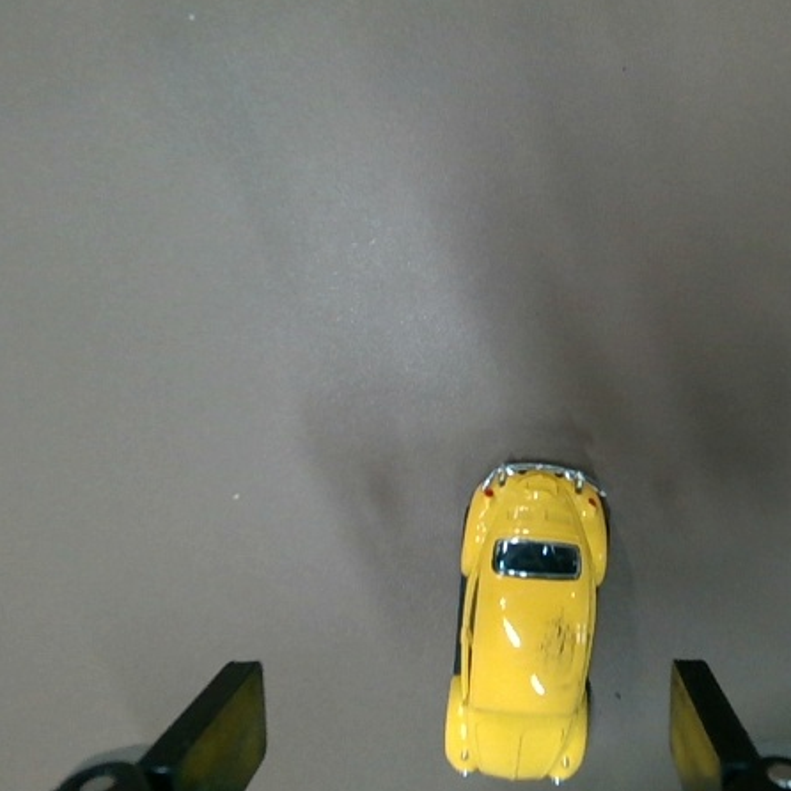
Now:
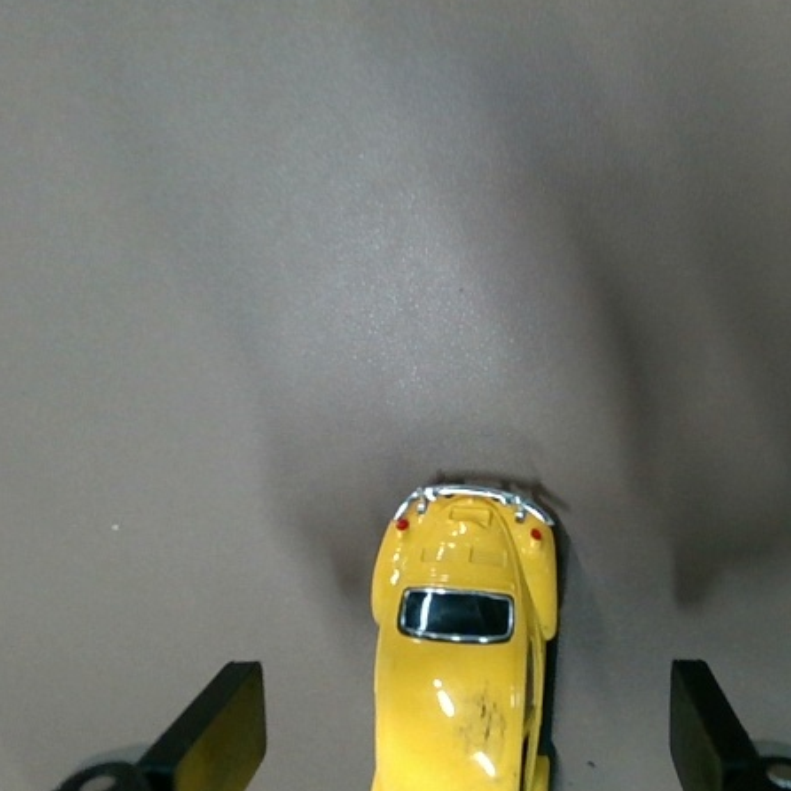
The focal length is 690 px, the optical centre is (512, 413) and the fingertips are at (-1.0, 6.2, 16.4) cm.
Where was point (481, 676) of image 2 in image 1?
[558, 603]
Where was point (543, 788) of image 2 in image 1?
[584, 710]
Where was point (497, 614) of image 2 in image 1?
[568, 558]
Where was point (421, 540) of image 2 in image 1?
[504, 503]
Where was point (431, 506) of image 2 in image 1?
[510, 479]
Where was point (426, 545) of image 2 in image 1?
[509, 507]
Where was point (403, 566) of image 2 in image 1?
[491, 523]
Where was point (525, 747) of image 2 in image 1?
[585, 664]
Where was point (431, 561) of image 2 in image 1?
[515, 519]
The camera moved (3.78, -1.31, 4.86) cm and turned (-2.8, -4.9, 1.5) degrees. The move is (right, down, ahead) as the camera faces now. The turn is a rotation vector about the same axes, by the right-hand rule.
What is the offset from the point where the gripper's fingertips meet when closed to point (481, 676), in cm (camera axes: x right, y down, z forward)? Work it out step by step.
Same point in image 1: (558, 603)
Lens distortion: small
Without the rotation = (558, 603) rotated by (2.8, 4.9, -1.5) degrees = (621, 567)
Parallax in x = 621 − 481 = 140 px
Pixels from centre = 621 − 512 = 109 px
Depth = (focal length × move right − pixels from centre × move ahead) ÷ parallax = (690 × 3.78 − 109 × 4.86) ÷ 140 = (2608.2 − 529.74) ÷ 140 = 2078.46 ÷ 140 = 14.8 cm
Right of the camera = (x − centre x) × depth ÷ focal length = (481 − 512) × 14.8 ÷ 690 = -0.7 cm
Down from the camera = (y − centre y) × depth ÷ focal length = (676 − 413) × 14.8 ÷ 690 = 5.6 cm
From the fingertips = (right, down, depth) − fingertips = (-0.7, 5.6, 14.8) − (-1.0, 6.2, 16.4) = (0.3, -0.6, -1.6) cm
Between the fingers? yes
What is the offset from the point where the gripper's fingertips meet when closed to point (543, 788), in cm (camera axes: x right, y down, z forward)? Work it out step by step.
Same point in image 1: (584, 710)
Lens distortion: small
Without the rotation = (584, 710) rotated by (2.8, 4.9, -1.5) degrees = (650, 672)
Parallax in y = 672 − 788 = -116 px
Pixels from centre = 672 − 413 = 259 px
Depth = (focal length × move down − pixels from centre × move ahead) ÷ parallax = (690 × (-1.31) − 259 × 4.86) ÷ (-116) = (-903.9 − 1258.74) ÷ (-116) = -2162.64 ÷ (-116) = 18.6 cm
Right of the camera = (x − centre x) × depth ÷ focal length = (543 − 512) × 18.6 ÷ 690 = 0.8 cm
Down from the camera = (y − centre y) × depth ÷ focal length = (788 − 413) × 18.6 ÷ 690 = 10.1 cm
From the fingertips = (right, down, depth) − fingertips = (0.8, 10.1, 18.6) − (-1.0, 6.2, 16.4) = (1.8, 3.9, 2.2) cm
Between the fingers? no
